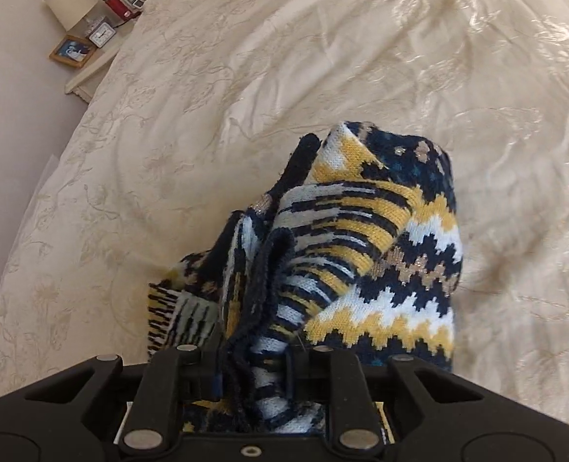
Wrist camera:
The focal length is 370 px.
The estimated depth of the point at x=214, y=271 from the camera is 29 cm.
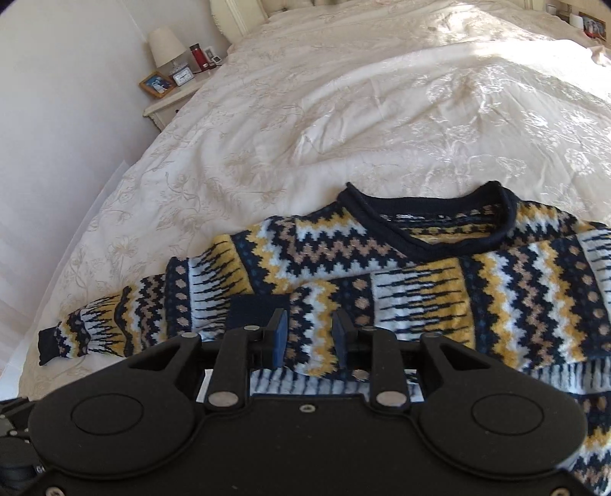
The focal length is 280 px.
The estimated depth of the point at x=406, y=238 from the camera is 28 cm.
